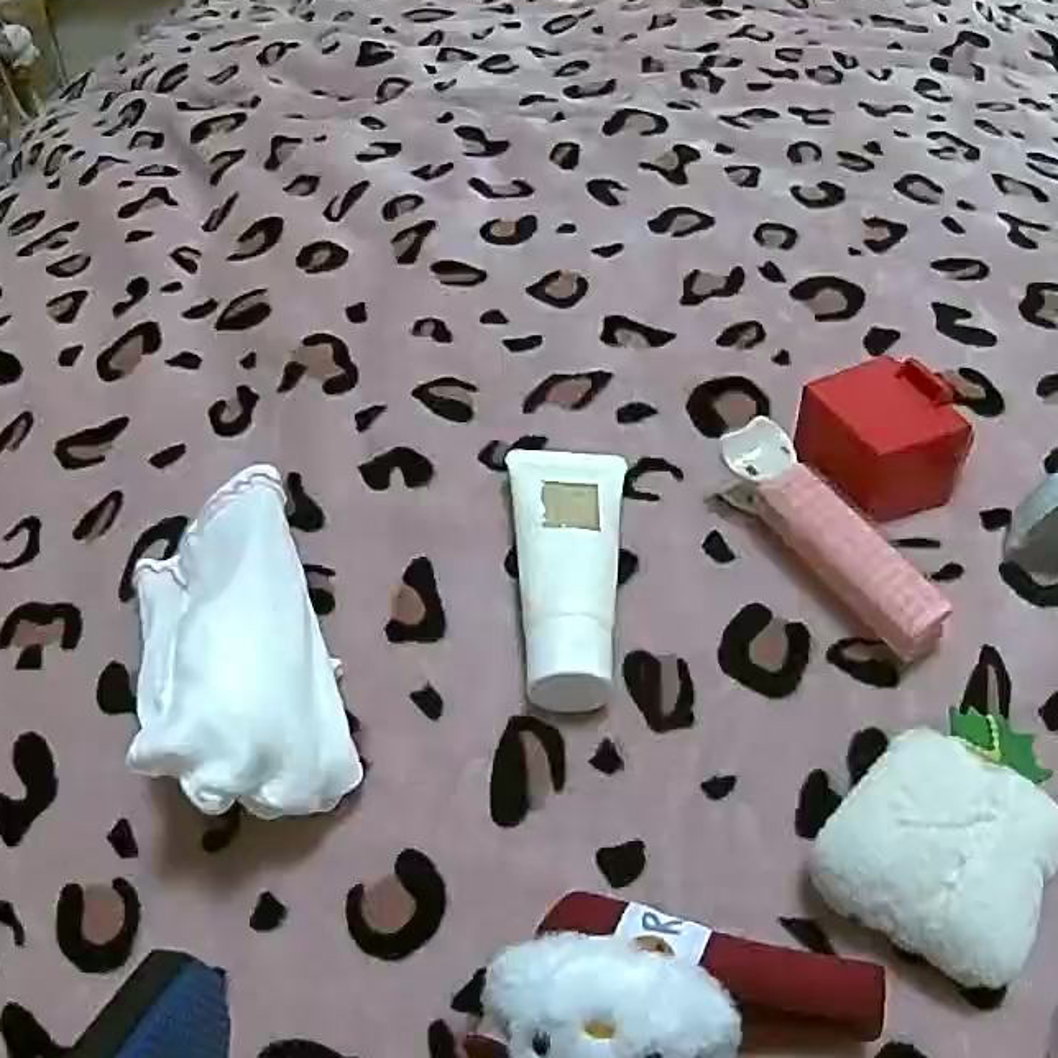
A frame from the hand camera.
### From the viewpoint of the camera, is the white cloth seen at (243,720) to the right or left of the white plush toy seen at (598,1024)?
Left

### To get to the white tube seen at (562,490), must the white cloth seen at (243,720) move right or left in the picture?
Right

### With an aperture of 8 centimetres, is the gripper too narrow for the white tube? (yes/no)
No

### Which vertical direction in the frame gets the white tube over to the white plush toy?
Down

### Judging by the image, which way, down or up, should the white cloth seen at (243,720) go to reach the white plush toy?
Down

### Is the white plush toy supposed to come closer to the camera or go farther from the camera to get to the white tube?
Farther

